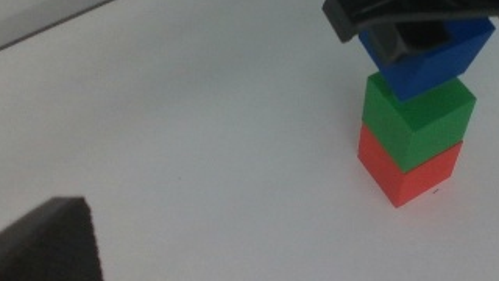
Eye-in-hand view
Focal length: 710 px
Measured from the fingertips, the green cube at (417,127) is 11.9 in away.
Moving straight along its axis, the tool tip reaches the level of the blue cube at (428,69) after 10.4 in.
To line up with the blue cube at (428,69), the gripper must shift right.
